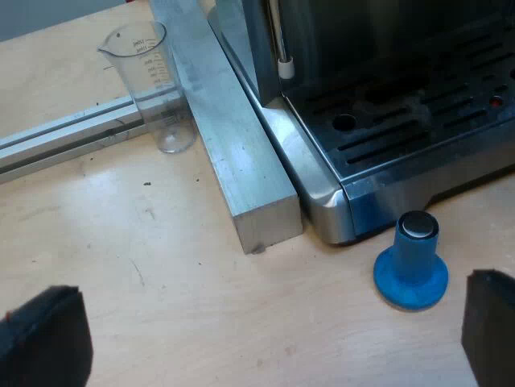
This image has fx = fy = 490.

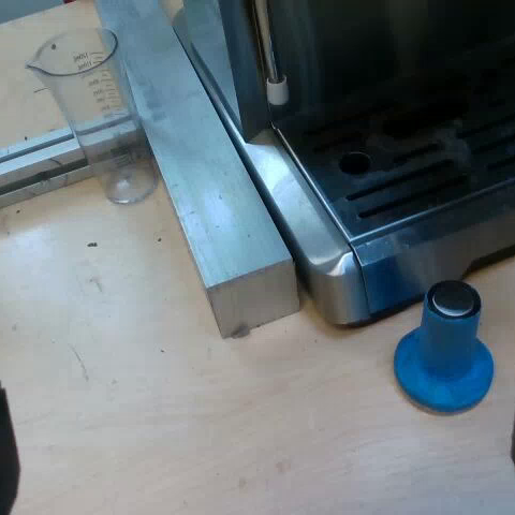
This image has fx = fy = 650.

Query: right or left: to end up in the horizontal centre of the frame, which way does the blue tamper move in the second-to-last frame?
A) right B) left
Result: B)
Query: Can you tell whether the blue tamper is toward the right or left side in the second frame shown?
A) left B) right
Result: B)
